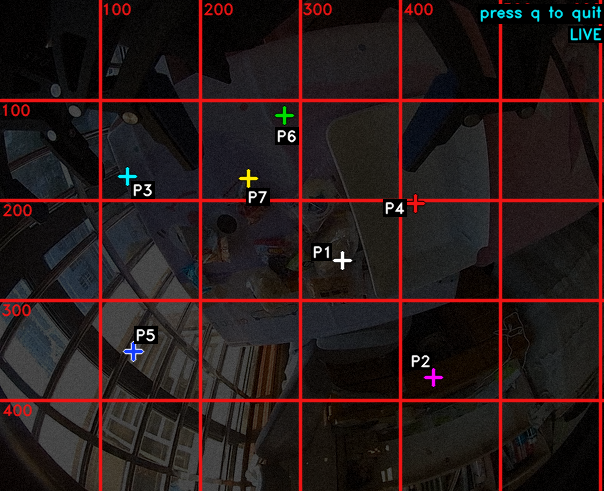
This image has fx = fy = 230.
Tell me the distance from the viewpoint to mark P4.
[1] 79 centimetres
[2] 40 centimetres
[2] 40 centimetres
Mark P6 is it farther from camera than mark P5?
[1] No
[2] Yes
[1] No
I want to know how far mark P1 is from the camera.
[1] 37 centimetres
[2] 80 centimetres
[1] 37 centimetres
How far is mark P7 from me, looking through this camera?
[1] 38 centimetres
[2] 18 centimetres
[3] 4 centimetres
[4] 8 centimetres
[1] 38 centimetres
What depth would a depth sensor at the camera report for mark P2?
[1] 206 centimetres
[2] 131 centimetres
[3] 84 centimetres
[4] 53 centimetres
[3] 84 centimetres
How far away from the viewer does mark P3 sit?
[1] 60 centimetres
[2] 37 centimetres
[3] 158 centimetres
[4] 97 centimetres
[2] 37 centimetres
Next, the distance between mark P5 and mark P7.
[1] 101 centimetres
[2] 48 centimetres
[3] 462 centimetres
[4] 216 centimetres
[2] 48 centimetres
